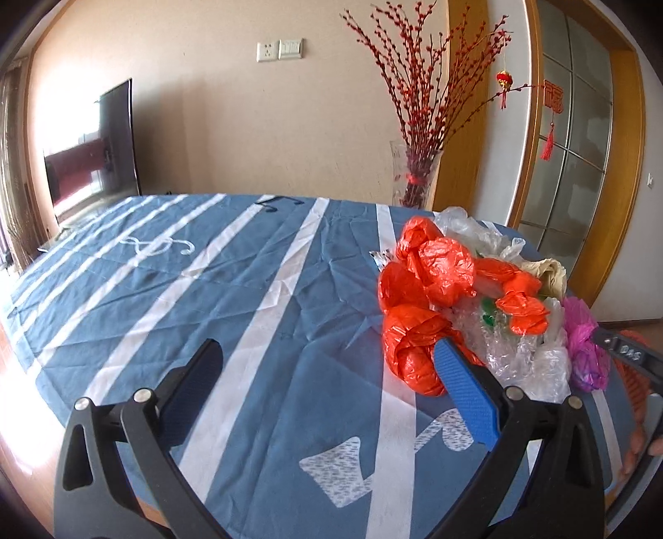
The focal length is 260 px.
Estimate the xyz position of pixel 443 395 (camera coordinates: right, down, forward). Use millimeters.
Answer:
(94, 103, 178)

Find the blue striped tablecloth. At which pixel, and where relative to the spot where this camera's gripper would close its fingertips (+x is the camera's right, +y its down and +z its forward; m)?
(248, 299), offset (-0.089, -0.004, 0.139)

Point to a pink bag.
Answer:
(584, 353)

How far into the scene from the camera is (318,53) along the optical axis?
0.640 m

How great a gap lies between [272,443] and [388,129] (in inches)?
35.97

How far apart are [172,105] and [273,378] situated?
1.188 meters

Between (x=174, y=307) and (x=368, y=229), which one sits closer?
(x=174, y=307)

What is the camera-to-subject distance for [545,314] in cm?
16.5

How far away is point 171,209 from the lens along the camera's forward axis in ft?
1.684

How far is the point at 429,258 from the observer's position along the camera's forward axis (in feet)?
0.894

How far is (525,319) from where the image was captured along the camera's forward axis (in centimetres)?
17.5

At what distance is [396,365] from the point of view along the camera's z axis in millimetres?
186

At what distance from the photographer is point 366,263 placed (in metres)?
0.341

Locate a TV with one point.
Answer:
(95, 137)

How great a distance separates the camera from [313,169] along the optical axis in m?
0.899

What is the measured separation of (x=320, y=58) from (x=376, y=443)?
3.265ft

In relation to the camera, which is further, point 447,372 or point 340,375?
point 340,375

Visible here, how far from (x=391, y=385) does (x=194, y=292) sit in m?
0.237

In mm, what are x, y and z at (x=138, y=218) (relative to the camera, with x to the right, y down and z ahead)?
(-459, -127, 477)
